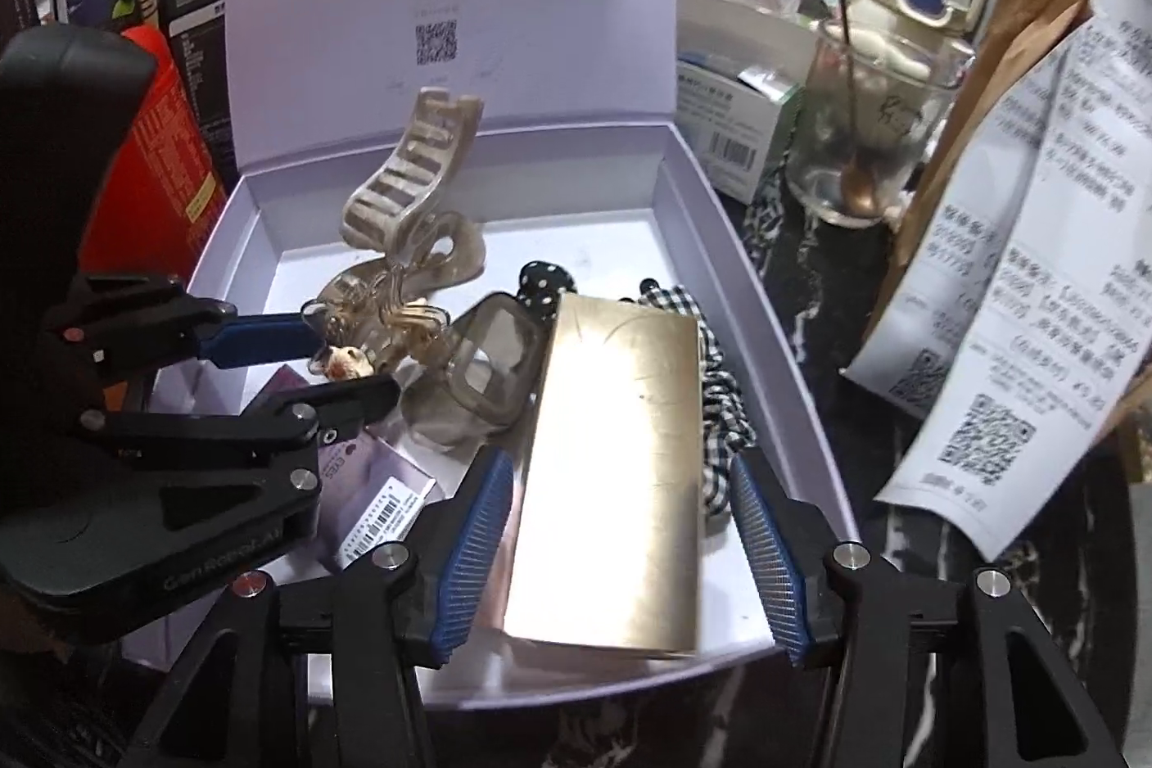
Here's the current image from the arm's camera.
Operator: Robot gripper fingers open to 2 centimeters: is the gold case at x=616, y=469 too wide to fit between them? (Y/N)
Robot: Y
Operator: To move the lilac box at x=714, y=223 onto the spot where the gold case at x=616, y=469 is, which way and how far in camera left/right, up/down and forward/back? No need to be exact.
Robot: 4 centimeters to the left / 8 centimeters down / 8 centimeters back
